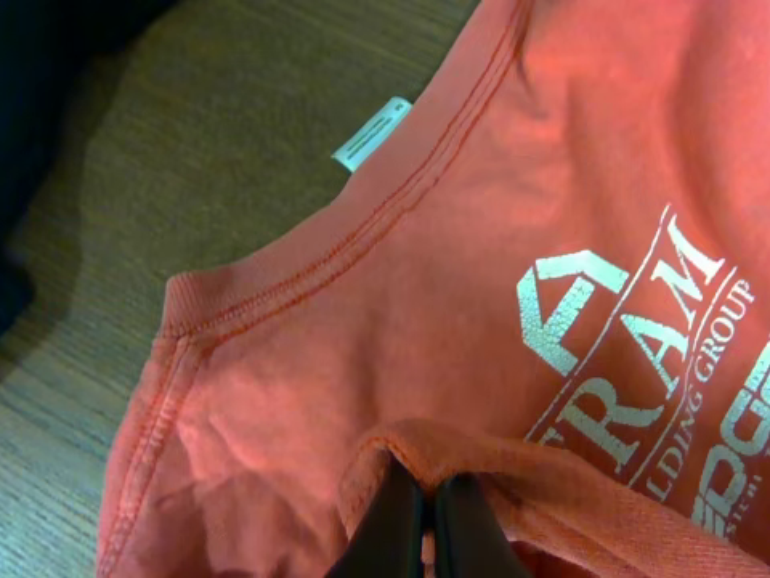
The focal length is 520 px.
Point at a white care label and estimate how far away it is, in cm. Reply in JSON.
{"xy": [360, 146], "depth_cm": 18.4}
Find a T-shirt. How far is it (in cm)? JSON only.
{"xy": [599, 307], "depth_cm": 16.1}
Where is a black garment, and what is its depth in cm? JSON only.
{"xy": [7, 48], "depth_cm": 18.2}
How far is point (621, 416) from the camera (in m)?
0.151
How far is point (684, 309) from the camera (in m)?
0.158
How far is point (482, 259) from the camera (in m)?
0.169
